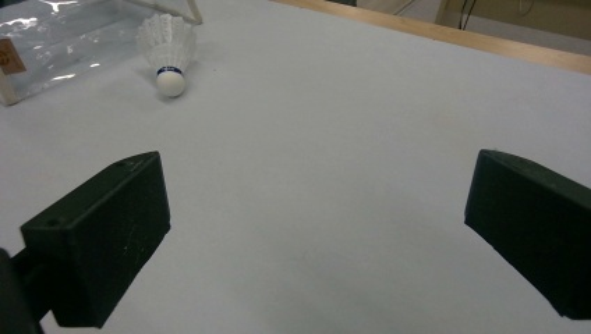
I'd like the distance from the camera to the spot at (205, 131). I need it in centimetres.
Around 27.1 centimetres.

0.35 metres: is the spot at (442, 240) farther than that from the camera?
No

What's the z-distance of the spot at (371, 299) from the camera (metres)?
Around 0.168 metres.

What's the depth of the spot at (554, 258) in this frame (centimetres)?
I'd estimate 6.7 centimetres.

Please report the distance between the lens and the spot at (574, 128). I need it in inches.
Somewhere near 10.1 inches.

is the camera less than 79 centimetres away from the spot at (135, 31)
Yes

